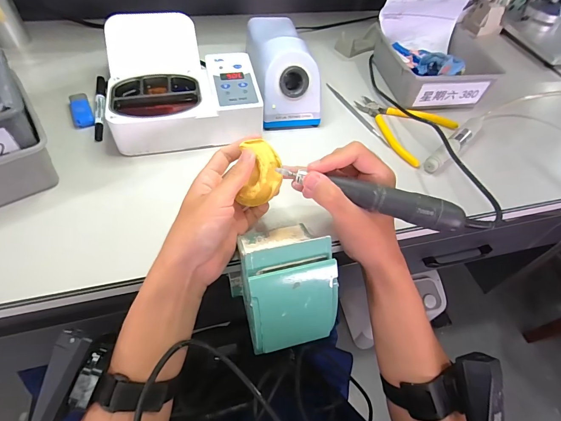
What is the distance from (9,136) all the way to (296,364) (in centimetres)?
38.8

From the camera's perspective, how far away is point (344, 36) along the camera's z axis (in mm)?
602

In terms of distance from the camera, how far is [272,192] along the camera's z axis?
12.22 inches

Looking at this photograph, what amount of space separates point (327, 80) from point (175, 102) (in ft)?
0.87

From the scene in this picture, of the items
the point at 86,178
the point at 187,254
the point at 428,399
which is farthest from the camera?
the point at 86,178

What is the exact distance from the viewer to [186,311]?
0.29 meters

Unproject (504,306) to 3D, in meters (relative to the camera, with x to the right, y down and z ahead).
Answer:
(0.810, 0.349, 1.171)

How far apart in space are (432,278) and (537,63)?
1.927 ft

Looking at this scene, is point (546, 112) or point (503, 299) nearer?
point (546, 112)

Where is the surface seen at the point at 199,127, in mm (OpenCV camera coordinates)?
(-101, -103, 402)

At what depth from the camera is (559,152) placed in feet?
1.59

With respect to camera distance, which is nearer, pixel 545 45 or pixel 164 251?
pixel 164 251

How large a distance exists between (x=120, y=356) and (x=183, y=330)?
0.05m

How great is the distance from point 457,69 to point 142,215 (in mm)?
481

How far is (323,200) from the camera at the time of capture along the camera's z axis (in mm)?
276

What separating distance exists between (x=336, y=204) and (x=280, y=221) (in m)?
0.11

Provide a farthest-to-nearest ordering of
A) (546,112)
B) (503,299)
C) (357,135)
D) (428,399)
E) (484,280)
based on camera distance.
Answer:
(503,299) → (484,280) → (546,112) → (357,135) → (428,399)

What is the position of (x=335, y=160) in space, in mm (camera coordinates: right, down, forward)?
(48, -44, 287)

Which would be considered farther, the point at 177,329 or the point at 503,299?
the point at 503,299

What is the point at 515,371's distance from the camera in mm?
1150

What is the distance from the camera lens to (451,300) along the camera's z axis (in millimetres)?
1238

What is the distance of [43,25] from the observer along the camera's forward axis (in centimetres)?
58.4

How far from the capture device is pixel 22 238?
1.134 ft
